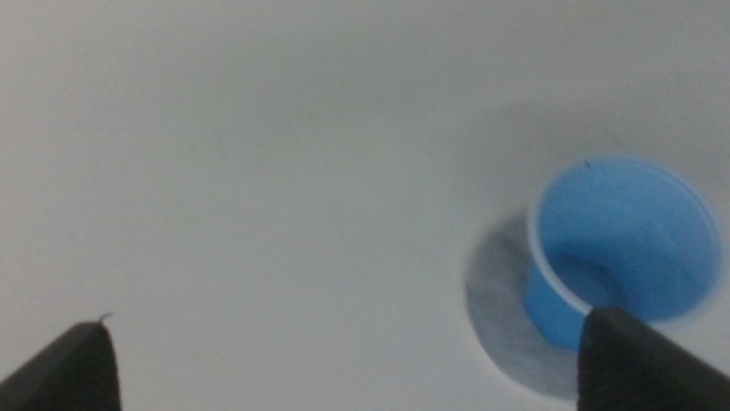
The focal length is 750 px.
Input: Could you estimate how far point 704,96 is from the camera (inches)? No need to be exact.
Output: 16 in.
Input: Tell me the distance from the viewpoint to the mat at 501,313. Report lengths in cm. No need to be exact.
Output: 35 cm.
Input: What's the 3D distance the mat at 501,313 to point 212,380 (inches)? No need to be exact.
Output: 5 in.
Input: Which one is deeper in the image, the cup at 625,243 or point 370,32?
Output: Point 370,32.
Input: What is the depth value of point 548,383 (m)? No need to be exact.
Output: 0.34 m.
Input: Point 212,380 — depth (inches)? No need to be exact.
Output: 13 in.
